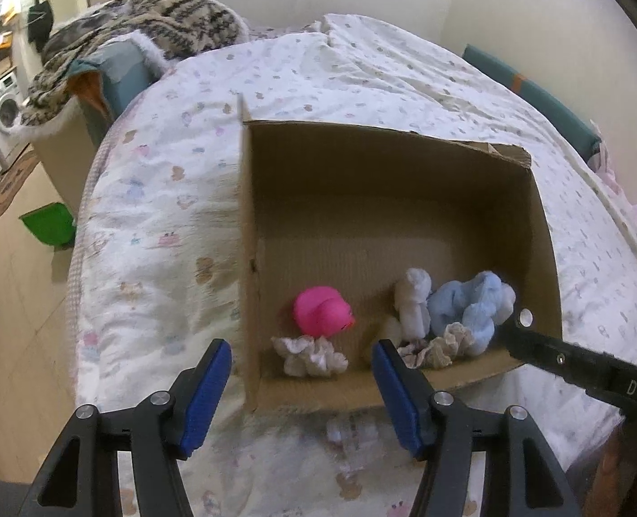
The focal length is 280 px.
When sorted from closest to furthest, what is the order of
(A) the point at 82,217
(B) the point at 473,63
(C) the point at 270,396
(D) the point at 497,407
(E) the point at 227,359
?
(E) the point at 227,359 < (C) the point at 270,396 < (D) the point at 497,407 < (A) the point at 82,217 < (B) the point at 473,63

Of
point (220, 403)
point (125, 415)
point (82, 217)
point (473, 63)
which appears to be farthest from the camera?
point (473, 63)

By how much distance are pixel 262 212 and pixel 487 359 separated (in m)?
0.249

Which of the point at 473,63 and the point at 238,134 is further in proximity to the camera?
the point at 473,63

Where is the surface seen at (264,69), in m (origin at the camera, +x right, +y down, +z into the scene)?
(-0.133, -0.504, 0.596)

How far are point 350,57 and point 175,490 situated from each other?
0.965 m

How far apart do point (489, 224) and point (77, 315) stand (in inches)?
19.62

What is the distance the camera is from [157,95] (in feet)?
1.159

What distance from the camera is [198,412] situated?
0.070 metres

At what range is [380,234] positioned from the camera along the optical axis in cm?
27.4

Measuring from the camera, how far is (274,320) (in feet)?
0.764

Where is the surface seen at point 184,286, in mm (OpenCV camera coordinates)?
(-129, 27, 244)

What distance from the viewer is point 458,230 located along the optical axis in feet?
0.964

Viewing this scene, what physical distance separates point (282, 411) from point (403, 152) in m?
0.206

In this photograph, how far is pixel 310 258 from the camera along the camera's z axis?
10.04 inches

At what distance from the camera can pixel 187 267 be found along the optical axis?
0.253 meters

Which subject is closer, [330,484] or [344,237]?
[330,484]

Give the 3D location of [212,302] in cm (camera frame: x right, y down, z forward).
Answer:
(-9.8, 4.0, 24.2)

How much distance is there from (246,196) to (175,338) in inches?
6.06

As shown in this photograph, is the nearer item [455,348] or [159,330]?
[455,348]

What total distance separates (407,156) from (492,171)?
10.1 centimetres

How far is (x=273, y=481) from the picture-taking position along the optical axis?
15.8 centimetres

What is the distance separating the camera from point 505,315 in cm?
21.5
